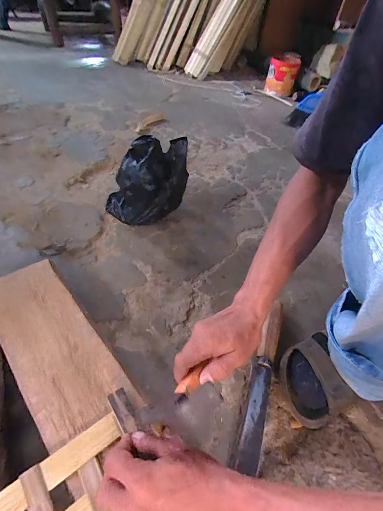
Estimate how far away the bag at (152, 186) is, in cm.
60.2
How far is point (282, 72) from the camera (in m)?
1.260
